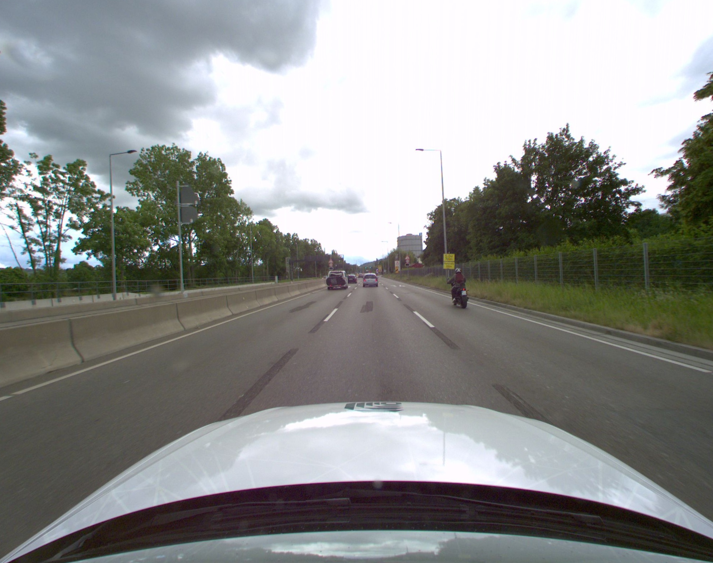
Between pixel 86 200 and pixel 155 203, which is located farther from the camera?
pixel 155 203

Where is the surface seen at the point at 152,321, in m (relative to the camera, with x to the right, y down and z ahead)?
(-5.07, 0.97, 8.89)

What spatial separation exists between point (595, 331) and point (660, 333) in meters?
1.42

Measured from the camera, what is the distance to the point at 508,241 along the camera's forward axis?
35848 millimetres

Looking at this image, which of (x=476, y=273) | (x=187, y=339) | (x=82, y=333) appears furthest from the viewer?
(x=476, y=273)

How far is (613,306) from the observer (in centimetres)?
1010

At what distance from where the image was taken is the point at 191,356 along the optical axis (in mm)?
6692

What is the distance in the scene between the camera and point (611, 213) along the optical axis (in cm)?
3137

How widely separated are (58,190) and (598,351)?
119ft

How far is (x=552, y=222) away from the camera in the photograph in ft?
98.4

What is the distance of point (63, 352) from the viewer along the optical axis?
6269 millimetres

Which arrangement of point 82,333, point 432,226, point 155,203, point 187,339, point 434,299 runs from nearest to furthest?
point 82,333, point 187,339, point 434,299, point 155,203, point 432,226

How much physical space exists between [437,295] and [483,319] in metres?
11.5

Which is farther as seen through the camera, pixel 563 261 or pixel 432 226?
pixel 432 226

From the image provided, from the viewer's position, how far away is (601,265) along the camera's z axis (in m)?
14.7

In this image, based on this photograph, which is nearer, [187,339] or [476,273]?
[187,339]

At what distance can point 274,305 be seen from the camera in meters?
17.8

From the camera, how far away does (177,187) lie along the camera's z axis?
34.8 ft

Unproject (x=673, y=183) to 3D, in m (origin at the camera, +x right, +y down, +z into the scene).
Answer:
(14.40, -4.37, 15.11)

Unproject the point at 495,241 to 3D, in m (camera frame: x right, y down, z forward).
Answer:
(15.31, -4.29, 37.36)

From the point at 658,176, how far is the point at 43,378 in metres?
21.9

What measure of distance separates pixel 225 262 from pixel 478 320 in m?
56.3

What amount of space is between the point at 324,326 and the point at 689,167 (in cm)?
1739
